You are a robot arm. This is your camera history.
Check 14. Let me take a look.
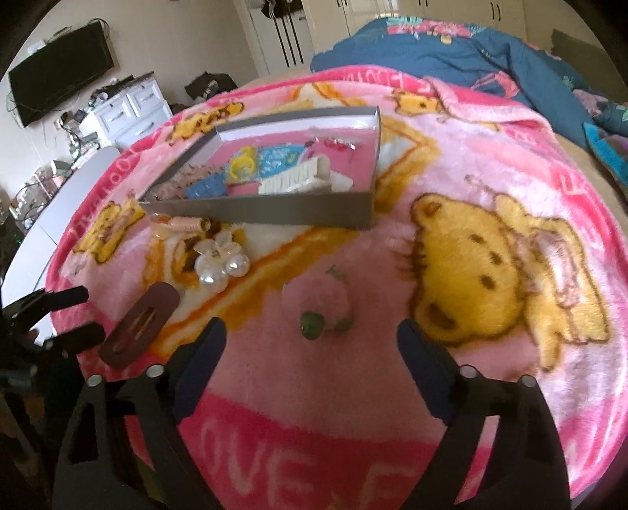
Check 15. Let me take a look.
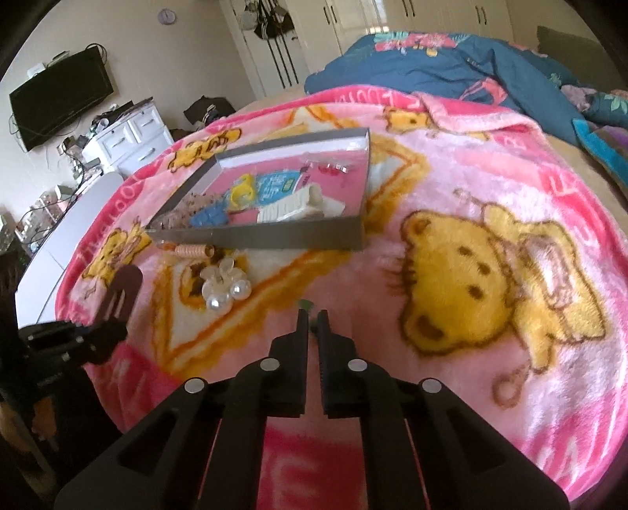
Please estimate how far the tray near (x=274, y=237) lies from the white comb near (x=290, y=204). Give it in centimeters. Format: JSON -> {"answer_cm": 4}
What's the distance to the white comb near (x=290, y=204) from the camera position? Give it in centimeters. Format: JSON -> {"answer_cm": 21}
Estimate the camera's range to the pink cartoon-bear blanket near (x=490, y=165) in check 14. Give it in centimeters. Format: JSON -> {"answer_cm": 22}
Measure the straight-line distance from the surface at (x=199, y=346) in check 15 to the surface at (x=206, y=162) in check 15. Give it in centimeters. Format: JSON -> {"answer_cm": 36}
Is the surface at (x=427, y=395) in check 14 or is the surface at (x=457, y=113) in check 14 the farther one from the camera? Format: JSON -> {"answer": "surface at (x=457, y=113) in check 14"}
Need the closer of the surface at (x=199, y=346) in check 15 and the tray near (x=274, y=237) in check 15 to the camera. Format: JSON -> {"answer": "surface at (x=199, y=346) in check 15"}
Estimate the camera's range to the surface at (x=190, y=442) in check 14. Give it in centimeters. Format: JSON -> {"answer_cm": 11}
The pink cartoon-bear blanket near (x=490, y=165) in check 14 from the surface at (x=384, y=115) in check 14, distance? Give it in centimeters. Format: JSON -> {"answer_cm": 21}
